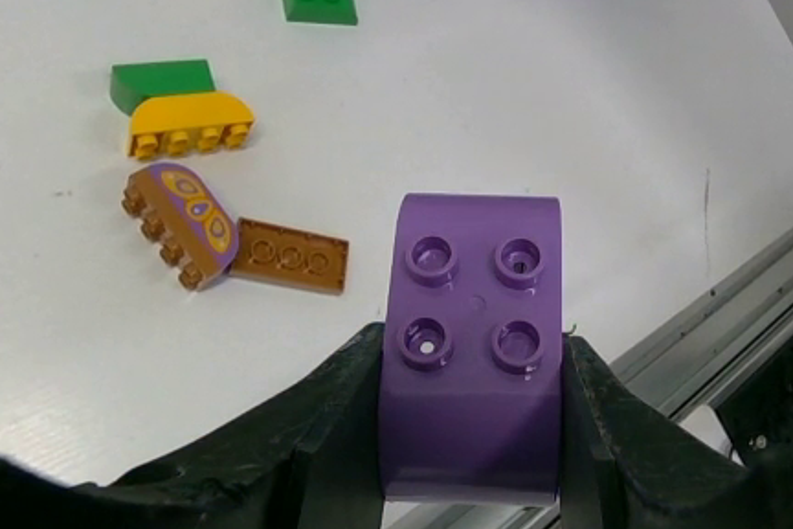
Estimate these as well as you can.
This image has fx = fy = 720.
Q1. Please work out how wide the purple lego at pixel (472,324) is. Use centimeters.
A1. 3.1 centimeters

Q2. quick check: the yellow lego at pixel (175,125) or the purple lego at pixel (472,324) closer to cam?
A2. the purple lego

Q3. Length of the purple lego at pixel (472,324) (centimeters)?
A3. 5.7 centimeters

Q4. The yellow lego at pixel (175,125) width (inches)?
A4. 1.1 inches

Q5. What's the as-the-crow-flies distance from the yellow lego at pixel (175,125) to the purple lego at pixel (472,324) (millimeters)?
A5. 304 millimeters

